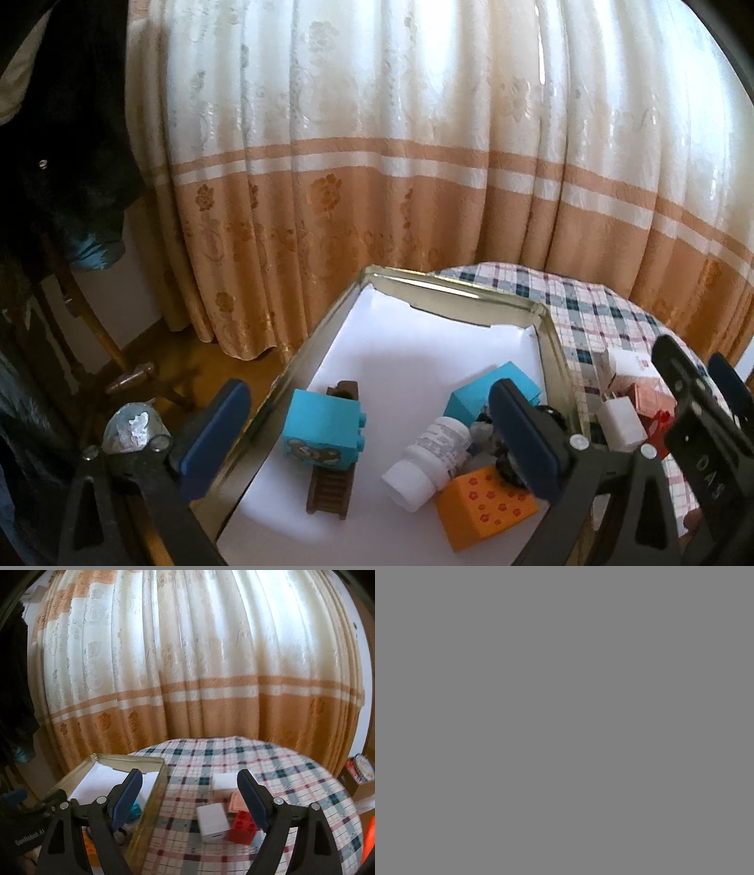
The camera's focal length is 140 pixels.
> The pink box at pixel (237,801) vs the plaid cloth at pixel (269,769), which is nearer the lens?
pink box
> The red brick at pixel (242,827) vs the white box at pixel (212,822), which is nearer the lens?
red brick
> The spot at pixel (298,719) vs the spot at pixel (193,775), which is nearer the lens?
spot at pixel (193,775)
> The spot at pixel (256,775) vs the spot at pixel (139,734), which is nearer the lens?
spot at pixel (256,775)
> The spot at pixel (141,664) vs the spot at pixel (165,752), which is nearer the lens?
spot at pixel (165,752)
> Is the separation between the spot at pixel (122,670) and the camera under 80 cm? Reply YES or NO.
YES
